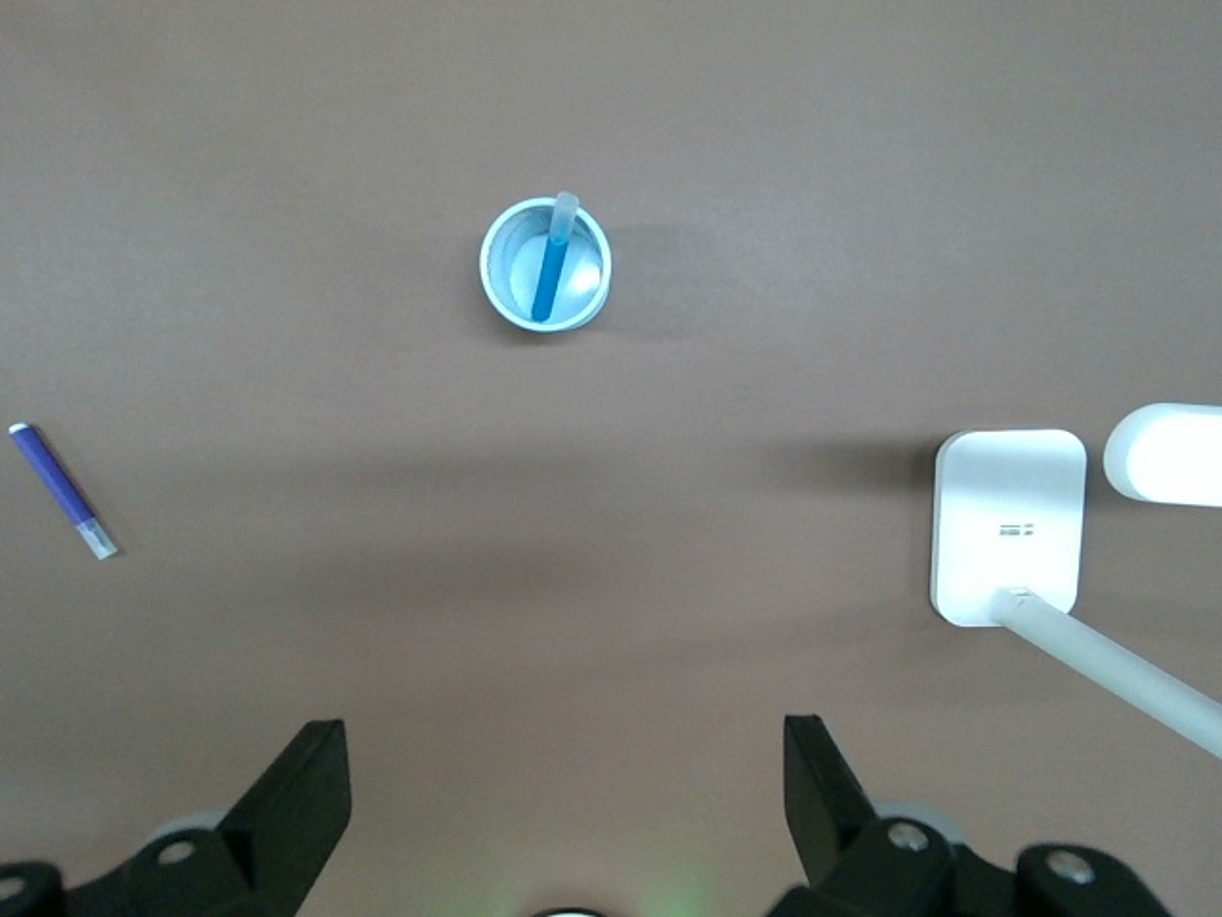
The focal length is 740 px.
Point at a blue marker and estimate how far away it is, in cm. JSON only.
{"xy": [23, 434], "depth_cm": 61.8}
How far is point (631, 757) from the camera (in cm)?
67.4
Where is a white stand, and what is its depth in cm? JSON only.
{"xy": [1007, 488], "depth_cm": 60.9}
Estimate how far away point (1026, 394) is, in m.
0.613
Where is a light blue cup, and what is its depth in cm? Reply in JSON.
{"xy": [510, 253], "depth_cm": 56.4}
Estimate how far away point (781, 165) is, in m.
0.585
